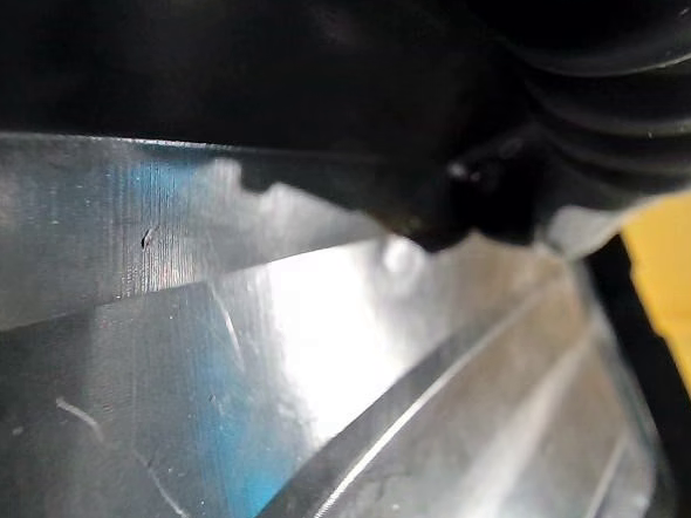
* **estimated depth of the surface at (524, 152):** 9.3cm
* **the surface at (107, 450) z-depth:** 5.9cm
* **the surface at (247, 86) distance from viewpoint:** 6.7cm
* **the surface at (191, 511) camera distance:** 6.5cm
